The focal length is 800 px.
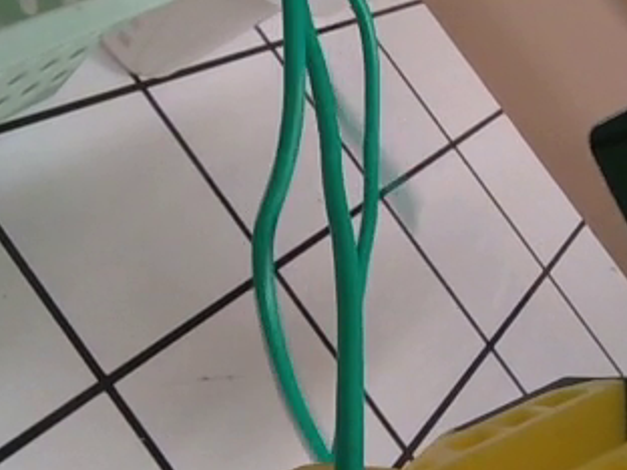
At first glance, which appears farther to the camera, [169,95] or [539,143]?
[539,143]

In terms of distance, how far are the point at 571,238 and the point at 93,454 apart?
388 mm

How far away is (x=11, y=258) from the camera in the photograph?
10.77 inches

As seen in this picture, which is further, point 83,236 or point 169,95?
point 169,95

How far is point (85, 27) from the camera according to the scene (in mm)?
230

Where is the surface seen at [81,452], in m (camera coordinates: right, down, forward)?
(-0.074, 0.069, 0.256)

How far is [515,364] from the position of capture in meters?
0.43

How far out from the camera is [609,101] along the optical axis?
1.934 feet

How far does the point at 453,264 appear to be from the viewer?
1.440 feet

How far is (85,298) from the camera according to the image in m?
0.28

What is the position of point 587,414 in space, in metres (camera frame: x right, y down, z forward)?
(0.057, 0.037, 0.164)

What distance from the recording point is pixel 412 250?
0.42 metres

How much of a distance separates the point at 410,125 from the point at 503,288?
4.43 inches

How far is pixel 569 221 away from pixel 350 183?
0.710ft

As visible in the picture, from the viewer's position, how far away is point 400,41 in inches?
20.73

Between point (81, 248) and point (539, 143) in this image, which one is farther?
point (539, 143)

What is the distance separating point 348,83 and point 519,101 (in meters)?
0.20

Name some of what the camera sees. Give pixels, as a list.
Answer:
- green cable [332, 147]
